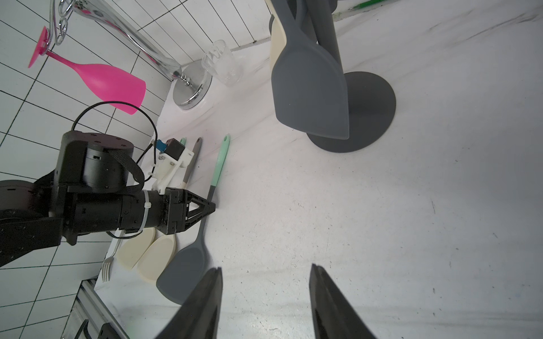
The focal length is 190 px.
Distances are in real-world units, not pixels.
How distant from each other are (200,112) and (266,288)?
1.457ft

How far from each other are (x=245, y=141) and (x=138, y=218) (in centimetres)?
23.3

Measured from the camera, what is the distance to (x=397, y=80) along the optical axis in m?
0.291

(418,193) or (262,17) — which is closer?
(418,193)

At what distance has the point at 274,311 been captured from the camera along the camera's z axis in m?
0.281

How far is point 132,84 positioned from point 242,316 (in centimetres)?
50.0

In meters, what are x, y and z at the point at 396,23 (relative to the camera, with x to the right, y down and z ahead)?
(0.223, -0.229, 0.319)

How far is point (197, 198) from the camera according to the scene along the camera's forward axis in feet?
1.135

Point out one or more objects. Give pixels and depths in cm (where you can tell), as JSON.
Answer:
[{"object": "cream utensil", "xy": [278, 38]}, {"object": "kitchen utensil rack", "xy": [373, 108], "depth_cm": 29.3}]

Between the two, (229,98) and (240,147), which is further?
(229,98)

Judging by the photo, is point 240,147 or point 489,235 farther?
point 240,147

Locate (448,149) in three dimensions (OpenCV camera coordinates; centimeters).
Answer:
(23.0, -2.3, 23.6)

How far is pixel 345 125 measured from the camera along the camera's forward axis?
0.635 ft

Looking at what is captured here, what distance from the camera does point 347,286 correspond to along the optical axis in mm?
246

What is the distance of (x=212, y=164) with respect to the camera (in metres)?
0.445

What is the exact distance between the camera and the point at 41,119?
488mm

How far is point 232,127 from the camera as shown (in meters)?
0.450

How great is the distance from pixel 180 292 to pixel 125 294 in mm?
249
